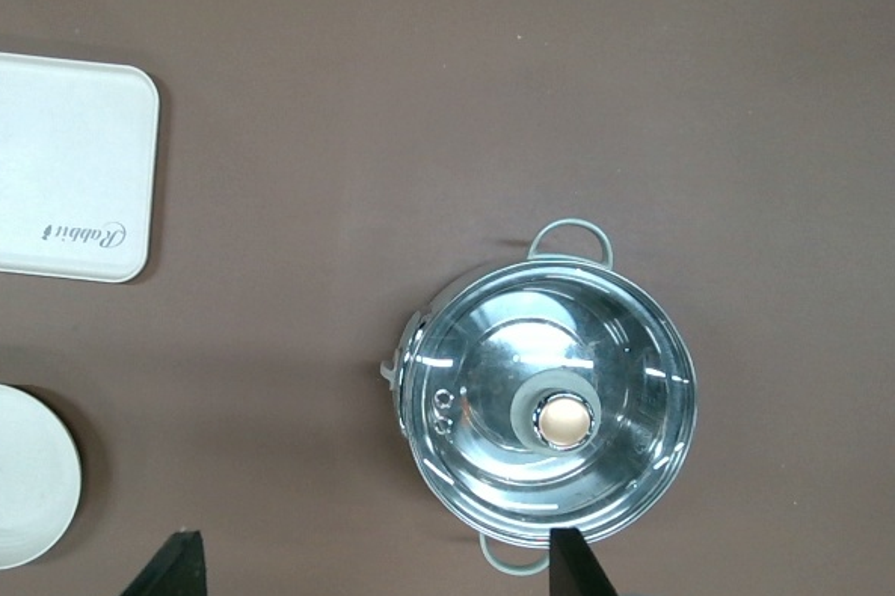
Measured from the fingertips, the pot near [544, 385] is 29.8cm away.
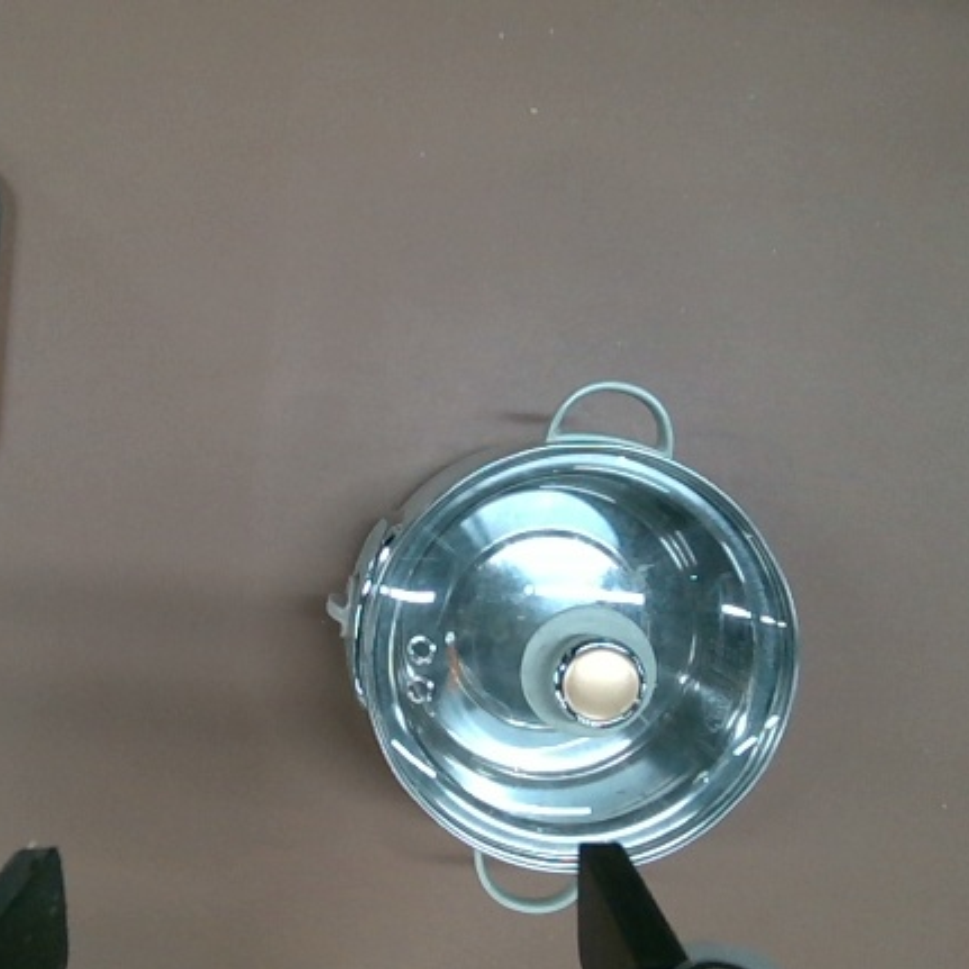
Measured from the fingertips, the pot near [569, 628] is 29.9cm away.
